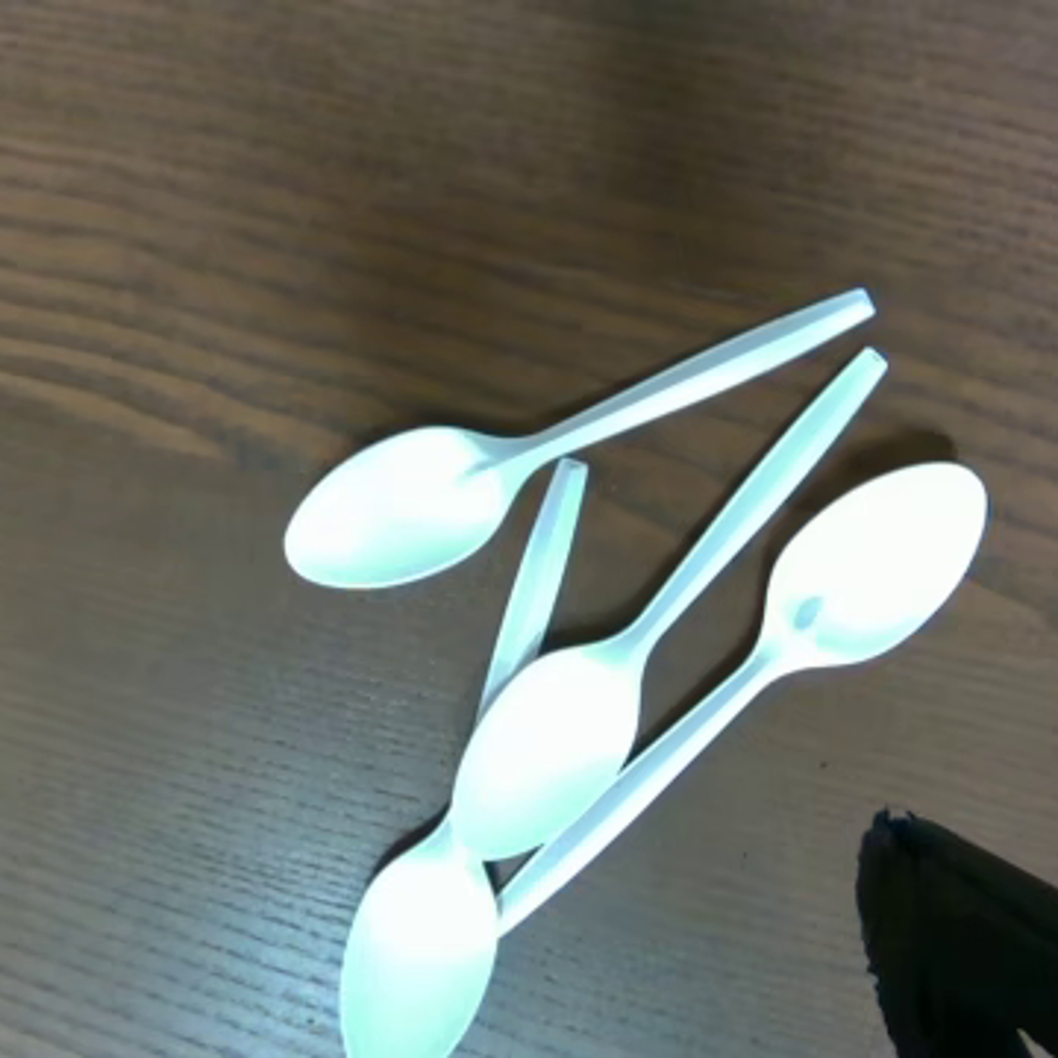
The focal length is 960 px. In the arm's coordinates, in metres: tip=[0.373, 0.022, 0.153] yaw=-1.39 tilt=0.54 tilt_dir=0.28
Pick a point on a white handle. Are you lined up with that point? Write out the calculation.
White handle: at (742, 357)
Going straight down, the gripper lands at: (429, 703)
Error right in the image ≈ 0.082 m
Error up in the image ≈ 0.093 m
Image right, in the arm's axes = (cos(yaw), sin(yaw)) = (cos(-1.39), sin(-1.39)) = (0.180, -0.984)
Image up, in the arm's axes = (-sin(yaw), cos(yaw)) = (0.984, 0.180)
Move = error right * image right + error up * image up = 0.082 * (0.180, -0.984) + 0.093 * (0.984, 0.180) = (0.106, -0.064) m
New position = tip + move = (0.373, 0.022) + (0.106, -0.064) = (0.479, -0.042) m
Distance to move = sqrt(0.106^2 + (-0.064)^2) = 0.124 m
Lined up (within 0.02 m)? 0.124 >= 0.02, so no
